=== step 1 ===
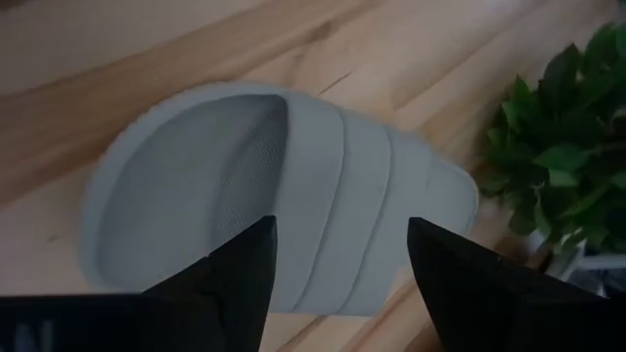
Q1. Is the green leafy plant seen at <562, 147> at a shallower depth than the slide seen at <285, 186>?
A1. No

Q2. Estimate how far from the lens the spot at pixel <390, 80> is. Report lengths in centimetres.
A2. 19.6 cm

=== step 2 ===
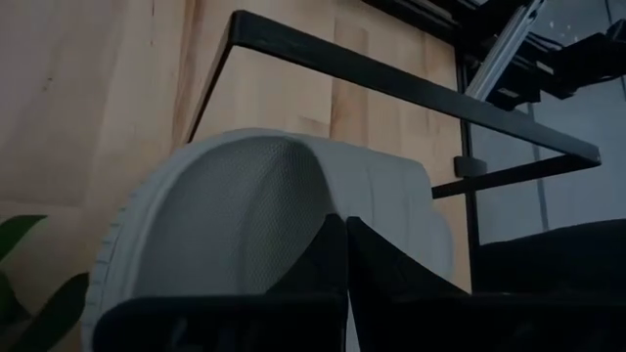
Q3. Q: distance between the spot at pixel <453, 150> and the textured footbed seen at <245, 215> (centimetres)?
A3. 33.2 cm

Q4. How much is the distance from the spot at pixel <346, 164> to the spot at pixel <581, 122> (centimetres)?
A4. 291.2 cm

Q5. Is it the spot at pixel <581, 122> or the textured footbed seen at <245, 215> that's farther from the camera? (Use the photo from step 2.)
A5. The spot at pixel <581, 122>

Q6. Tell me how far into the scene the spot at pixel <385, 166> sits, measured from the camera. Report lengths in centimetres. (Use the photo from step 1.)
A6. 12.9 cm

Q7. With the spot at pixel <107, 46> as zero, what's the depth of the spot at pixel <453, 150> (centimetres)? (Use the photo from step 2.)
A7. 16.8 cm

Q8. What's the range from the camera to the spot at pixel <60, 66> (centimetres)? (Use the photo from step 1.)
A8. 10.4 cm

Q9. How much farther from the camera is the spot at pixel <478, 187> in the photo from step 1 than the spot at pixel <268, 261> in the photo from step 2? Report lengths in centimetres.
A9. 17.2 cm

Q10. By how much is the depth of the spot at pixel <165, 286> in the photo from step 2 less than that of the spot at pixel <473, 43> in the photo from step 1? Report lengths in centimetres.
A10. 12.2 cm

